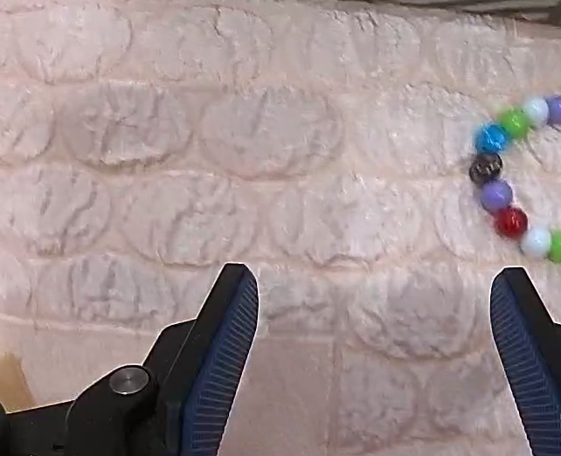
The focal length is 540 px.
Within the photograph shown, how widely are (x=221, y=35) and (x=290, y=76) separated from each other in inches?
1.07

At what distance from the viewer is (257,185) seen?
6.26 inches

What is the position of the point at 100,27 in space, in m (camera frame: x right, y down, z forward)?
(-0.064, -0.065, 0.168)

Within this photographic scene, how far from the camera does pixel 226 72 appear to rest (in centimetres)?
16.4

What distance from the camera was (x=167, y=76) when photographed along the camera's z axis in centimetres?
16.5

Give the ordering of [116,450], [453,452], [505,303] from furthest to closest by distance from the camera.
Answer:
[453,452], [505,303], [116,450]

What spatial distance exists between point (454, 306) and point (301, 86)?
3.16 inches

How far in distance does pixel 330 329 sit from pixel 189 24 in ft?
0.346

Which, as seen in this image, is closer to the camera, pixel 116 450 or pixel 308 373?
pixel 116 450

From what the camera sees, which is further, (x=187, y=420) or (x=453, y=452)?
(x=453, y=452)

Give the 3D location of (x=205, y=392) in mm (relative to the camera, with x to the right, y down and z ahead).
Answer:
(-13, 28, 89)

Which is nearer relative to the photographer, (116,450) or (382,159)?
(116,450)

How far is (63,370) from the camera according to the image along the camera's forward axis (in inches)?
6.02

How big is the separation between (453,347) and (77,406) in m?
0.106

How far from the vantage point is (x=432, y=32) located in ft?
0.529

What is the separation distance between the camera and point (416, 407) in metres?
0.145

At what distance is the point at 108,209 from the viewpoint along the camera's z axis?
0.160 meters

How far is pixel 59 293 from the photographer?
0.157 meters

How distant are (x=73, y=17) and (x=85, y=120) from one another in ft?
0.129

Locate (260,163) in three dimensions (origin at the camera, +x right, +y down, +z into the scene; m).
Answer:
(-0.006, -0.019, 0.160)

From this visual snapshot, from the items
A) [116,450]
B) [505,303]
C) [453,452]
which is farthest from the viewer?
[453,452]

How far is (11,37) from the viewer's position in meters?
0.171

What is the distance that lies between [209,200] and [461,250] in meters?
0.076
